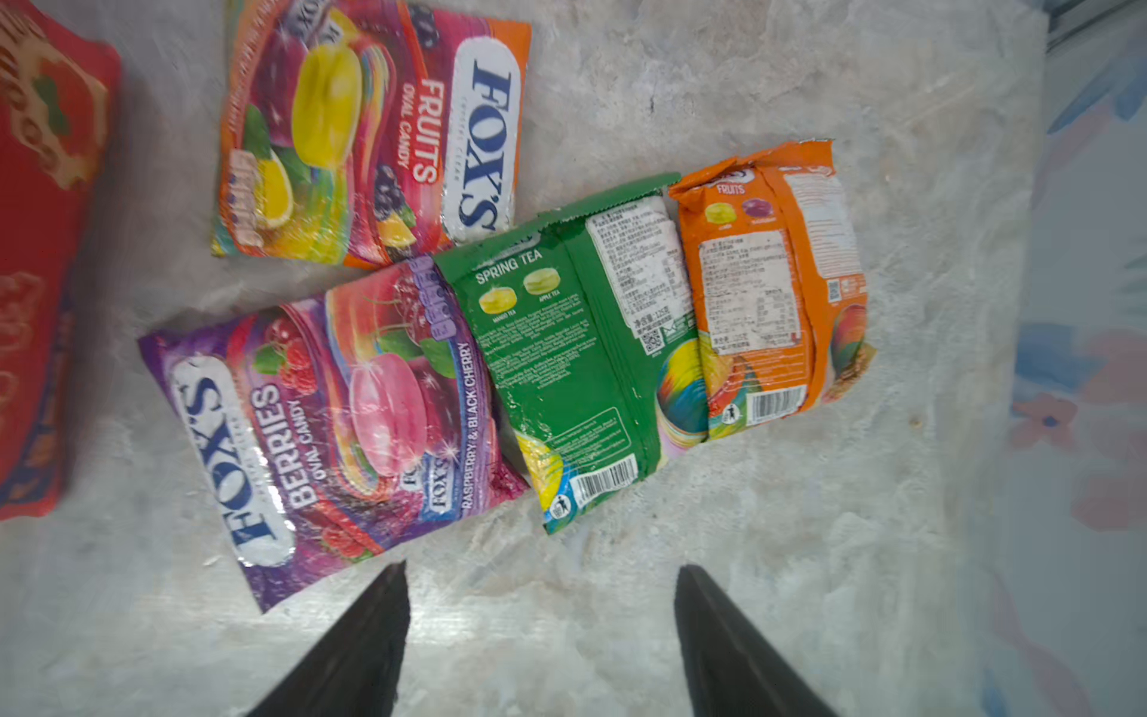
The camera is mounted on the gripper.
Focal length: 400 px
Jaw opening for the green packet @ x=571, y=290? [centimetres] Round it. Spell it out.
twelve centimetres
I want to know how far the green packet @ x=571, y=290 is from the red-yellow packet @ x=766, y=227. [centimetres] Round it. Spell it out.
eleven centimetres
